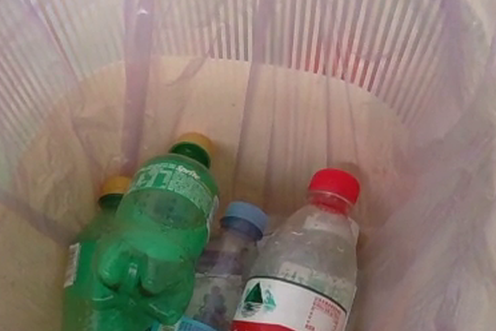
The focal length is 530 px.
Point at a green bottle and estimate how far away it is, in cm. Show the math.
Pixel: (151, 248)
Opposite edges: (117, 210), (208, 237)
Apparent size = sqrt((208 - 117)**2 + (237 - 210)**2) = 95 px
Real size ~ 6.0 cm
Distance from the camera = focal length * real size / apparent size = 530 * 6.0 / 95 = 33.5 cm
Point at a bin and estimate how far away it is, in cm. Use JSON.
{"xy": [362, 42], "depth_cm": 28.6}
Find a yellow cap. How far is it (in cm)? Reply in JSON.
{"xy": [112, 187], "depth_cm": 40.7}
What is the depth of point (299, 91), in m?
0.34
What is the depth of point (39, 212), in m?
0.36
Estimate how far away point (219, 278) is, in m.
0.37
